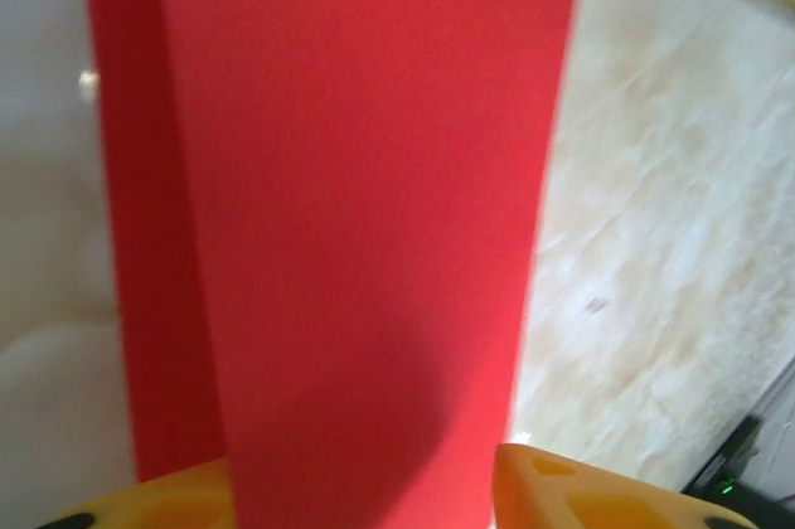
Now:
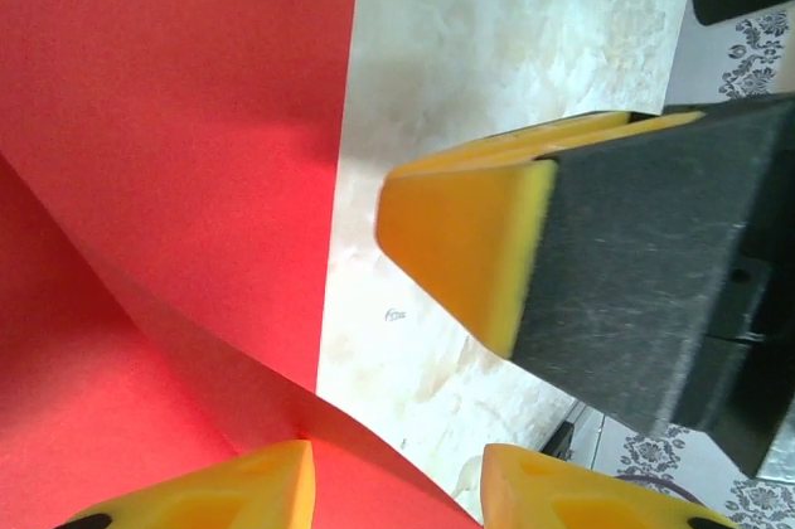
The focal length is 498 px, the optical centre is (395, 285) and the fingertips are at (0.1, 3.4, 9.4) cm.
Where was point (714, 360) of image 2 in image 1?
out of view
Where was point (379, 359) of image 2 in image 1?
[577, 354]
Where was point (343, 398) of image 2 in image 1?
[538, 397]
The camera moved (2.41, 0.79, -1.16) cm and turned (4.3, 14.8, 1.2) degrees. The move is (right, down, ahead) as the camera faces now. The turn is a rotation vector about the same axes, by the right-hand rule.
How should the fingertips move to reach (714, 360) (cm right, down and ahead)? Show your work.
Same point in image 1: out of view, so can't triangulate
Estimated depth ≈ 8.1 cm
Right of the camera = (x - centre x) · depth / focal length = (714 - 395) · 8.1 / 498 = 5.2 cm
Down from the camera = (y - centre y) · depth / focal length = (360 - 285) · 8.1 / 498 = 1.2 cm
Offset = (right, down, depth) - fingertips = (5.2, 1.2, 8.1) - (0.1, 3.4, 9.4) = (5.1, -2.2, -1.3) cm
Between the fingers? no
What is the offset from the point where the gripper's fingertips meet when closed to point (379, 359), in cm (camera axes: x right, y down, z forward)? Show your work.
Same point in image 1: (577, 354)
Lens distortion: small
With the camera's turn undone = (577, 354) rotated by (-4.3, -14.8, -1.2) degrees = (444, 385)
Shift in x = 444 - 379 = 65 px
Pixels from centre = 444 - 395 = 49 px
Depth = (focal length · move right - pixels from centre · move ahead) / shift = (498 · 2.41 - 49 · (-1.16)) / 65 = (1200.18 - (-56.84)) / 65 = 1257.02 / 65 = 19.3 cm
Right of the camera = (x - centre x) · depth / focal length = (379 - 395) · 19.3 / 498 = -0.6 cm
Down from the camera = (y - centre y) · depth / focal length = (359 - 285) · 19.3 / 498 = 2.9 cm
Offset = (right, down, depth) - fingertips = (-0.6, 2.9, 19.3) - (0.1, 3.4, 9.4) = (-0.7, -0.5, 9.9) cm
Between the fingers? no
